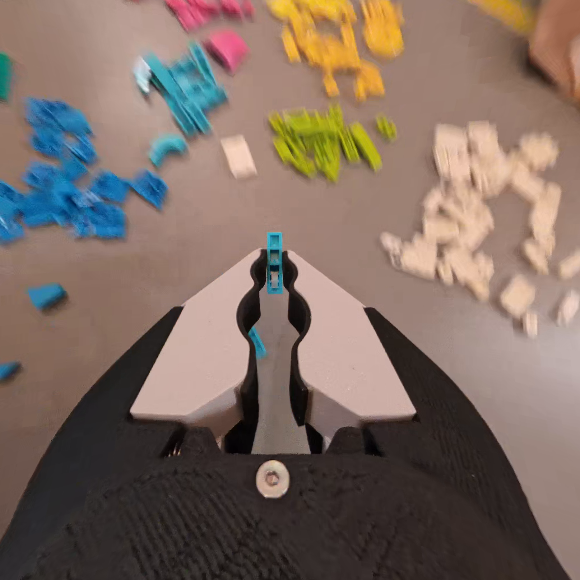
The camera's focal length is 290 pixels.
(1) Roughly how far is the grey counter @ 191,262 from the small turquoise brick @ 274,262 in the actual scene? Tell me briefly.
Solution: Straight line: 0.070 m.
(2) Distance to the grey counter @ 191,262 exceeds distance to the small turquoise brick @ 274,262 by how much? Tell me briefly.
Solution: Looks like 0.041 m.
(3) How far off is the spot at pixel 237,156 from whoever took this picture? Tell me briefly.
Solution: Roughly 0.195 m.
(4) Which one is closer up, the spot at pixel 24,237 or the spot at pixel 399,101? Tell me briefly.
Solution: Closer: the spot at pixel 24,237
(5) Along the viewing direction, how far away is the spot at pixel 269,3? Tell me briefly.
Solution: 0.213 m.
(6) Give the depth of the spot at pixel 565,557 relative to the camera. Tell me briefly.
Solution: It's 0.203 m away.
(7) i need the depth for the spot at pixel 389,22
Tell me briefly.
Solution: Roughly 0.224 m from the viewpoint.
